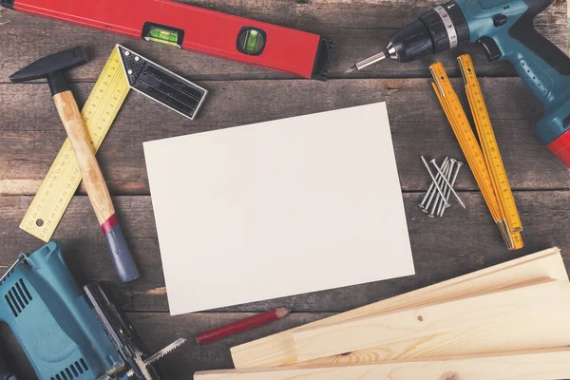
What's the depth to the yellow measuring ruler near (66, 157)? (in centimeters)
80.9 centimeters
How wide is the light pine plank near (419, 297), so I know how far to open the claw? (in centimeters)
7.6 centimeters
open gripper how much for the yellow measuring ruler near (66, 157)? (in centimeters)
4.0 centimeters
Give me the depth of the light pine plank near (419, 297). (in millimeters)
784 millimeters
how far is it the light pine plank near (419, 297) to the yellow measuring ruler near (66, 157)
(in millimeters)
462 millimeters
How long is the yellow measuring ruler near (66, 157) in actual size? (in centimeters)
25.3 centimeters
